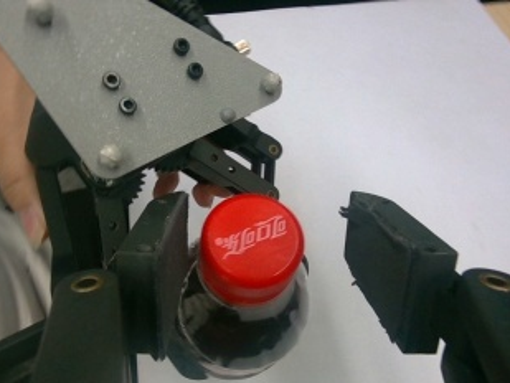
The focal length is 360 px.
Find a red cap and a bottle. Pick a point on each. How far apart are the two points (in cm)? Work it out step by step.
Red cap: pixel (251, 243), depth: about 10.7 cm
Bottle: pixel (245, 301), depth: about 11.2 cm
Gap across the image: about 1.9 cm
Depth gap = 11.2 - 10.7 = 0.5 cm
Straight-line distance = sqrt(gap across the image^2 + depth gap^2) = sqrt(1.9^2 + 0.5^2) = 2.0 cm
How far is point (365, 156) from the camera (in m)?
0.369
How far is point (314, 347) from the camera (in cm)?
27.9
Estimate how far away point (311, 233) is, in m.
0.326
